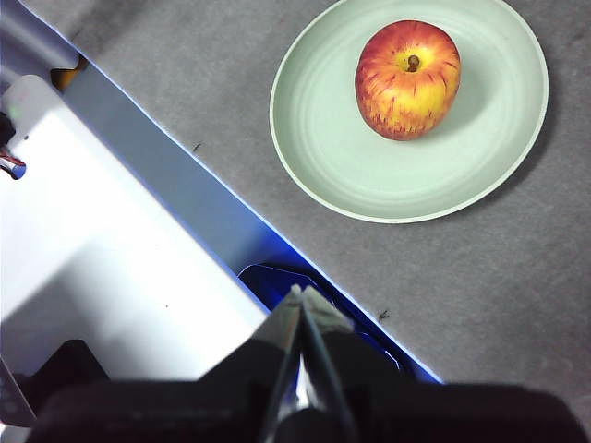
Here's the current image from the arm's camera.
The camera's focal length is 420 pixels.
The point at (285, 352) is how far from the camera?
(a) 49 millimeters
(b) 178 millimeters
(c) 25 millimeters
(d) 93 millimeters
d
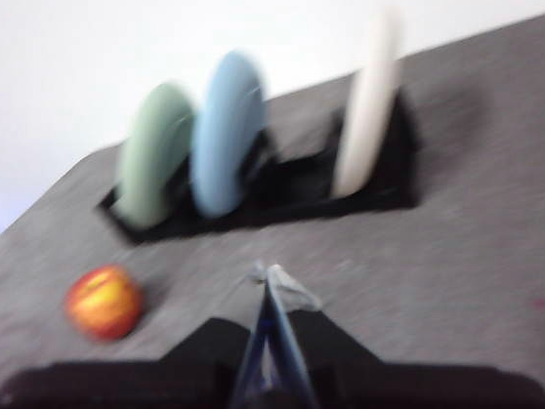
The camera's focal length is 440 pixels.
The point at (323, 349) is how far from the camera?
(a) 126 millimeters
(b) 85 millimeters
b
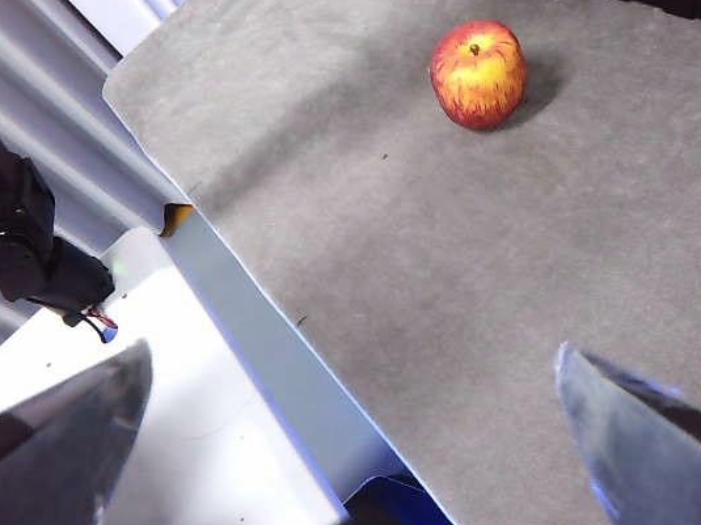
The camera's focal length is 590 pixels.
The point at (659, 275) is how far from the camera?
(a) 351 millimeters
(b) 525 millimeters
a
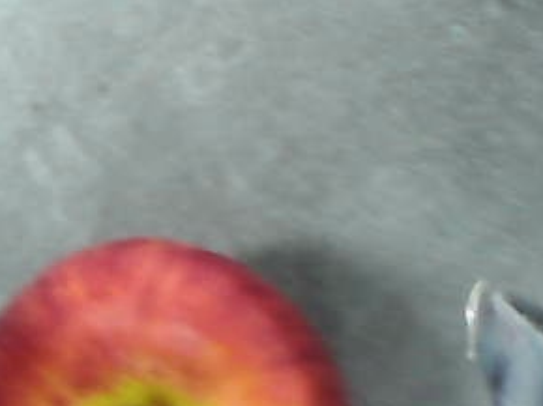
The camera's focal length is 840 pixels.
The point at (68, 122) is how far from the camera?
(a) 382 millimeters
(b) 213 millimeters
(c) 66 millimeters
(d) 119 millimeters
b
